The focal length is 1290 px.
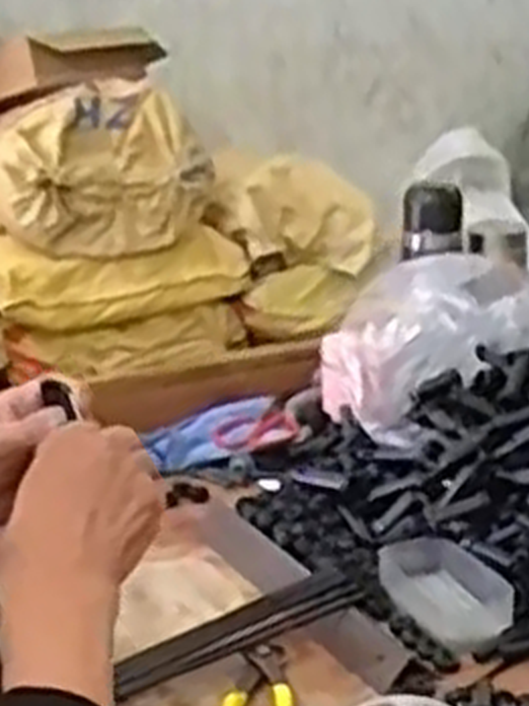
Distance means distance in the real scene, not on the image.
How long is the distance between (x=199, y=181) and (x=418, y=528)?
133.7 cm

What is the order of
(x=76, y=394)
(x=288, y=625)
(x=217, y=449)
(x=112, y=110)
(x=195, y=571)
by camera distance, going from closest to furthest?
(x=76, y=394)
(x=288, y=625)
(x=195, y=571)
(x=217, y=449)
(x=112, y=110)

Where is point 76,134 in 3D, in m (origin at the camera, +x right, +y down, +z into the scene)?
(-0.298, -0.342, 2.150)

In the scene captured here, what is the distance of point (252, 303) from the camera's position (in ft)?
7.731

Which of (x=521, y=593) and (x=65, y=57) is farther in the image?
(x=65, y=57)

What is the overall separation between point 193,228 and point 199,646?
4.849 ft

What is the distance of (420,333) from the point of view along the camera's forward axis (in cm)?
108.4

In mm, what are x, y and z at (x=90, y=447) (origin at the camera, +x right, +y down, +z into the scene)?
(-91, 50, 686)

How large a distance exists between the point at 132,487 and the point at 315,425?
1.872 ft

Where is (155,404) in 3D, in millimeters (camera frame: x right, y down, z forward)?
(-104, 50, 1250)

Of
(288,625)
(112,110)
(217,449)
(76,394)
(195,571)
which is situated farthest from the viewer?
(112,110)

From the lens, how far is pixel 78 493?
66.5cm

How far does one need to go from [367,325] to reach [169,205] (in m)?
1.170

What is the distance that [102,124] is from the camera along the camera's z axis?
2198mm

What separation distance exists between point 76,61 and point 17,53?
10.0cm

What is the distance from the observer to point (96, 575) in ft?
2.076

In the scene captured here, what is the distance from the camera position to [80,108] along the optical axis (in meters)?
2.159

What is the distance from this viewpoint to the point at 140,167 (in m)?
2.248

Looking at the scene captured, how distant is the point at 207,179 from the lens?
2.282m

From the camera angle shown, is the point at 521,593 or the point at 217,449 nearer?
the point at 521,593

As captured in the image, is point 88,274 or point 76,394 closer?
point 76,394

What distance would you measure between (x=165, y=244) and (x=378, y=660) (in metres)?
1.486

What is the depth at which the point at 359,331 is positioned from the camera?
3.703ft
